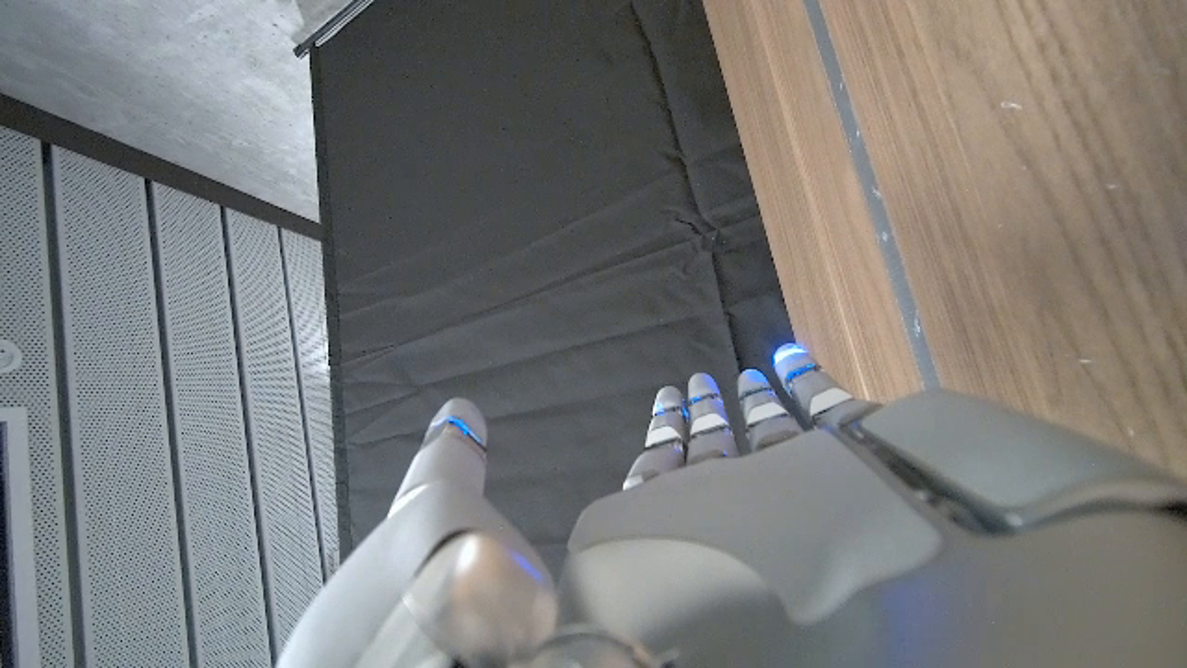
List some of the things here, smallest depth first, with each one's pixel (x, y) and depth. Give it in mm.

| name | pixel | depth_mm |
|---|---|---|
| wooden panel | [839, 297] | 319 |
| black fabric curtain | [544, 216] | 722 |

